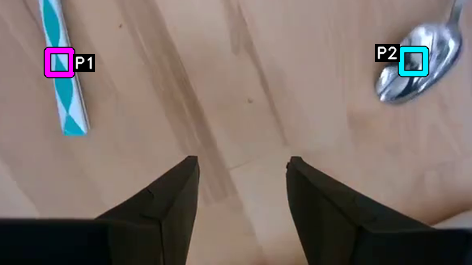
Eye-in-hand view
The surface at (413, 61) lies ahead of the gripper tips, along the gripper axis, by 78 millimeters.
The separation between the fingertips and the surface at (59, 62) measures 129 millimeters.
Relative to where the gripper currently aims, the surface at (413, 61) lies 118 millimeters to the right and 32 millimeters up.
